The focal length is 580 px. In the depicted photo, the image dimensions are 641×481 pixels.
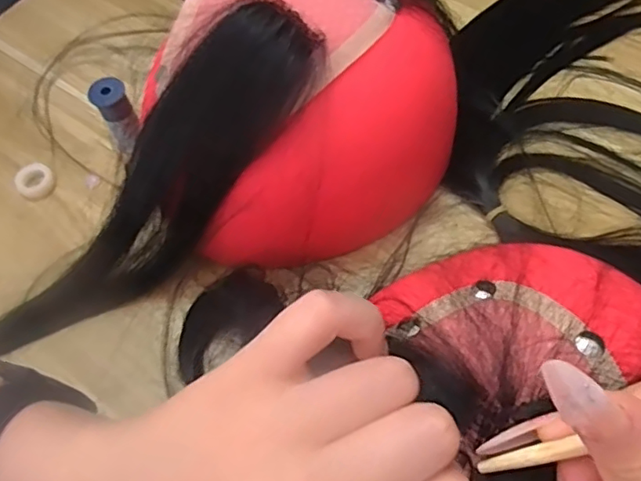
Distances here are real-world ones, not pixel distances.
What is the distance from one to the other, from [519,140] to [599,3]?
0.493 feet

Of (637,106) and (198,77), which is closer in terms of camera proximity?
(198,77)

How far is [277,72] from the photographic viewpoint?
0.861 feet

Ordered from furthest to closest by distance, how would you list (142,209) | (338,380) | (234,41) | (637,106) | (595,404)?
1. (637,106)
2. (142,209)
3. (234,41)
4. (338,380)
5. (595,404)

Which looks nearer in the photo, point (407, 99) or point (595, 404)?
point (595, 404)

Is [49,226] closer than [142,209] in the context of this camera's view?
No

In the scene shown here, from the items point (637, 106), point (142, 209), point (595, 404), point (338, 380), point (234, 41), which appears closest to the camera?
point (595, 404)

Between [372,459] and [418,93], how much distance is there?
193 millimetres

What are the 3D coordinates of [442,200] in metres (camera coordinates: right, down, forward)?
(0.076, -0.024, 0.356)

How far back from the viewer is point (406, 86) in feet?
0.928

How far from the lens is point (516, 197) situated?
0.356 meters

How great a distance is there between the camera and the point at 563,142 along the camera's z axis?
37.9 cm

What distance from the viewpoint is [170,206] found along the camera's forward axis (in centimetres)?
29.6

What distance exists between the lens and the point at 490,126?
38.3cm

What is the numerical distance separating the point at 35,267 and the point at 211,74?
18.1 cm

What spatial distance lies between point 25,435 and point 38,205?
8.34 inches

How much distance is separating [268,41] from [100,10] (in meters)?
0.258

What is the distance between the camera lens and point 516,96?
1.309 ft

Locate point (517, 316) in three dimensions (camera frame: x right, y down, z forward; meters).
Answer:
(0.070, 0.027, 0.202)

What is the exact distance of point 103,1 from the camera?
1.498 feet

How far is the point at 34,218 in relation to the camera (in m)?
0.379

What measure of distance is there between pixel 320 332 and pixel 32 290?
0.824ft

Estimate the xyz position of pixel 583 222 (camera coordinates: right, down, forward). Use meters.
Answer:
(0.160, -0.011, 0.349)
